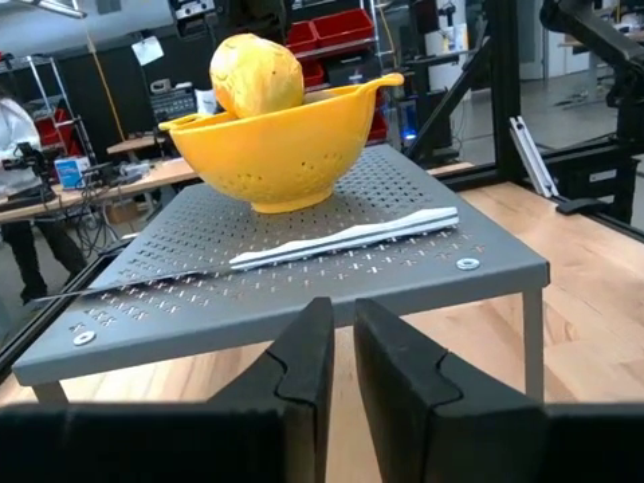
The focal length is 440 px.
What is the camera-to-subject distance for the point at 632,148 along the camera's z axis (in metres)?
0.76

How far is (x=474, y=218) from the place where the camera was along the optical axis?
231mm

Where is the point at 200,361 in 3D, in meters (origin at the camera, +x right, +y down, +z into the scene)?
(-0.121, 0.120, 0.426)

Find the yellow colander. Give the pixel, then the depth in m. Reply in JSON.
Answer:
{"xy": [274, 145], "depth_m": 0.254}

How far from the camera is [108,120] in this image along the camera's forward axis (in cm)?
456.1

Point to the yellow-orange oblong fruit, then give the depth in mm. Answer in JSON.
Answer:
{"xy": [258, 74], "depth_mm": 250}

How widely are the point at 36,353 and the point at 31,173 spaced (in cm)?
274.9

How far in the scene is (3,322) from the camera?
2531 millimetres

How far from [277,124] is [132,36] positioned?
16.287 feet

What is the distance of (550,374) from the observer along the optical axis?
0.33 m

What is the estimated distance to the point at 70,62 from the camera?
4.34 metres

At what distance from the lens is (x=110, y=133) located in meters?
4.60

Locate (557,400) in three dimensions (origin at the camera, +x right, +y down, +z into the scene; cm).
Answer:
(16.3, 11.0, 30.4)

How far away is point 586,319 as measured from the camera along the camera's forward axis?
37.8 cm

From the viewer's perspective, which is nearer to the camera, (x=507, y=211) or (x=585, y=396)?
(x=585, y=396)

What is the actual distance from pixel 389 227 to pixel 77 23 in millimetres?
5177

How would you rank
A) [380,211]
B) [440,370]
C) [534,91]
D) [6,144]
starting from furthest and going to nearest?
[534,91]
[6,144]
[380,211]
[440,370]

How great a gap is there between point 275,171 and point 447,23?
4077 millimetres

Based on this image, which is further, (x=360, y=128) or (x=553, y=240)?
(x=553, y=240)
